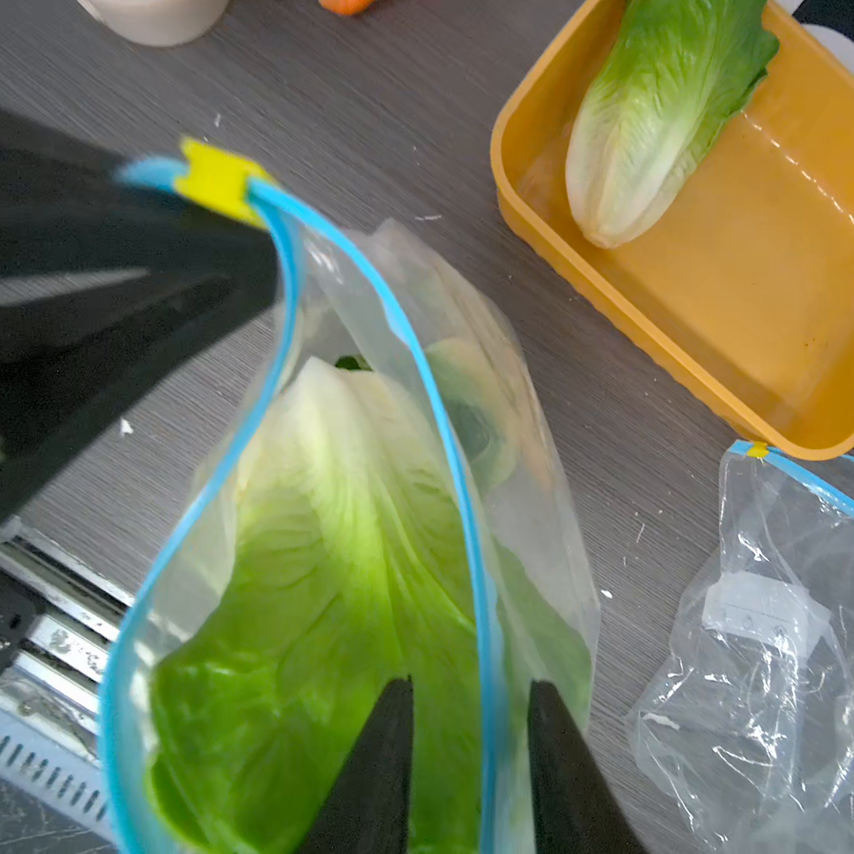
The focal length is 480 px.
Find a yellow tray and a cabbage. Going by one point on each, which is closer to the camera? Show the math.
Yellow tray: at (787, 292), depth ≈ 41.6 cm
Cabbage: at (682, 72), depth ≈ 30.7 cm
Compare the depths: 30.7 < 41.6
Answer: cabbage
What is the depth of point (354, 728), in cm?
9.7
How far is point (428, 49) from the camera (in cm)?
40.3
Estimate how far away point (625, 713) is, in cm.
40.5
